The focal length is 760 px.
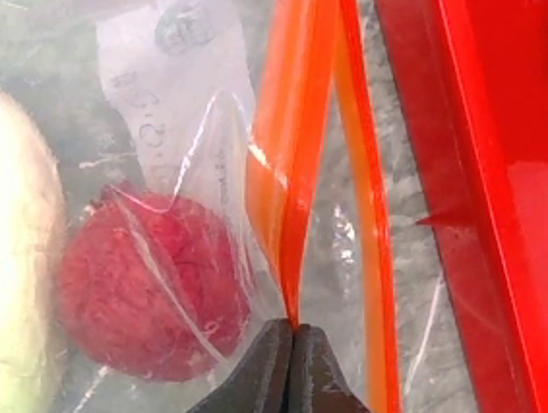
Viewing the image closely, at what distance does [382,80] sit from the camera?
36.7 cm

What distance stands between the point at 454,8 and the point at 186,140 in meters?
0.12

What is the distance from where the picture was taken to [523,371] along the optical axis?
1.000 ft

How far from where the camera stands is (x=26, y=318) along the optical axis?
247mm

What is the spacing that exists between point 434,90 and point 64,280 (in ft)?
0.56

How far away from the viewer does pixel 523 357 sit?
304 millimetres

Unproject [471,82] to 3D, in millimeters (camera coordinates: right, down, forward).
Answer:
(77, -48, 293)

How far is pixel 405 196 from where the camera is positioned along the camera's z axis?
0.37m

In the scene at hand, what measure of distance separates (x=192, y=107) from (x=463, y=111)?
11.1cm

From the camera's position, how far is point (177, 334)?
254 millimetres

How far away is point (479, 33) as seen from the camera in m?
0.38

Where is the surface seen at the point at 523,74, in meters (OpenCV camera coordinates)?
(0.131, -0.069, 0.392)

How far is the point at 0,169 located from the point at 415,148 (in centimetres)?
19.4

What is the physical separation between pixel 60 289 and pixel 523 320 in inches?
7.07

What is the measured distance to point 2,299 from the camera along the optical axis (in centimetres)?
24.4

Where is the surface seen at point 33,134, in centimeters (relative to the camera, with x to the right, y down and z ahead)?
(-8.1, -2.4, 26.4)

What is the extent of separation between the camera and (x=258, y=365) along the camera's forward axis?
117mm
